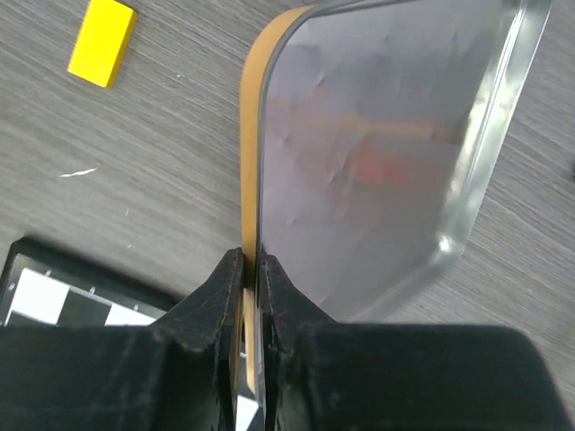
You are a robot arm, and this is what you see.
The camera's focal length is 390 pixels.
Is the silver tin lid at (378,162) nearer to the camera than point (147,34), or the other way round? Reply in plain English.
The nearer one is the silver tin lid at (378,162).
distance camera point (308,314)
Reply in plain English.
8.7 cm, roughly.
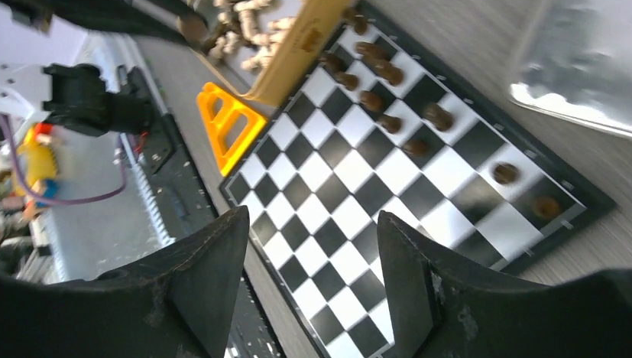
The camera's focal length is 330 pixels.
Is point (617,251) nearer to the camera than the board at (335,185), or the other way round? Reply in plain English.
The nearer one is point (617,251).
distance camera point (613,60)
Reply in plain English.
23.3 cm, roughly.
